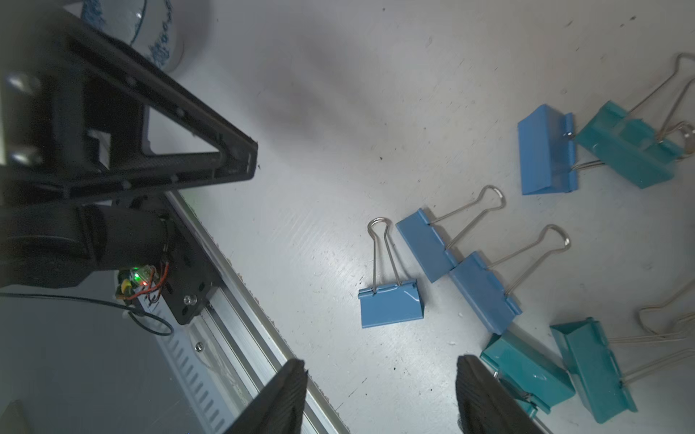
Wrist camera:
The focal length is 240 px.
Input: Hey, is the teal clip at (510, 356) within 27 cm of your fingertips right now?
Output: yep
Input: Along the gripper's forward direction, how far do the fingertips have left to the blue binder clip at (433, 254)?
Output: Along where the gripper points, the separation between its tips and the blue binder clip at (433, 254) is 9.1 cm.
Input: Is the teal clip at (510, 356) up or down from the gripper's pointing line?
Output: To aim directly at the teal clip at (510, 356), the end effector must shift, in its own frame, down.
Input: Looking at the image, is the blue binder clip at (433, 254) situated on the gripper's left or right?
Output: The side of the gripper that the blue binder clip at (433, 254) is on is the right.
